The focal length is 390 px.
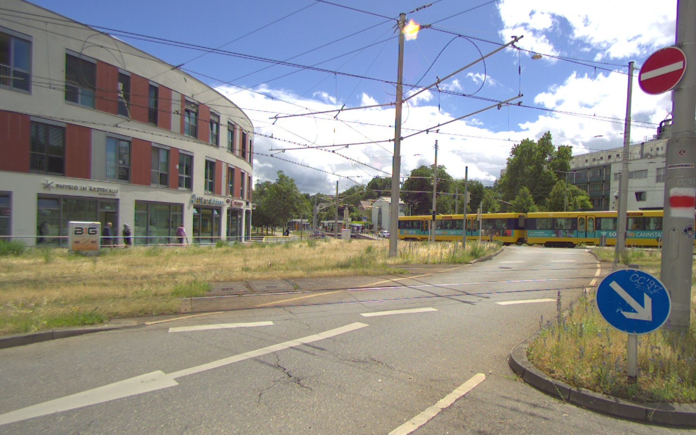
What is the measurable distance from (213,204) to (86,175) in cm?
1154

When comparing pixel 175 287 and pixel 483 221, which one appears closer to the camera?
pixel 175 287

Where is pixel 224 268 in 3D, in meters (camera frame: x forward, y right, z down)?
(12.26, -3.91, 1.57)

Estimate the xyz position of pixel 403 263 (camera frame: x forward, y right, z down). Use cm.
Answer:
(1450, 211, 168)

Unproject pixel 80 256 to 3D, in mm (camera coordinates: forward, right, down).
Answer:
(15095, -10331, 1453)

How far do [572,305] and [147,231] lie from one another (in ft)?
89.0

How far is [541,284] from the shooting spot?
10.1 meters

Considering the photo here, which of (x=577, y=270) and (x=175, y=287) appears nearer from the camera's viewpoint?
(x=175, y=287)

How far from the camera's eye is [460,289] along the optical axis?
29.7 feet

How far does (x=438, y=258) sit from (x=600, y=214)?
1117 inches

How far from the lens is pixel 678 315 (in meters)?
4.93

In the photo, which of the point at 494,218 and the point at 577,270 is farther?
the point at 494,218

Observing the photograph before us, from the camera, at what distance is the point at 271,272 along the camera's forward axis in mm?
11410

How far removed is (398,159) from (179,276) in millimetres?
10683

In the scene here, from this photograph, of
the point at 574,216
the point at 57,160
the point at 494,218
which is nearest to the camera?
the point at 57,160

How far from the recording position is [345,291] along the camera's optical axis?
27.9 ft

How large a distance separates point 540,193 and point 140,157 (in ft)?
224

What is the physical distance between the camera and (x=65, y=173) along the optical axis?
2214cm

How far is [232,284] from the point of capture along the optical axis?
921cm

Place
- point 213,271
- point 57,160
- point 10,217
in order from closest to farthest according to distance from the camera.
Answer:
point 213,271 → point 10,217 → point 57,160

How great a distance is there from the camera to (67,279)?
9.52 meters

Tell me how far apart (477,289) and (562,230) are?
33590 millimetres

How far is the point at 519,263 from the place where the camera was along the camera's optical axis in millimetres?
15272
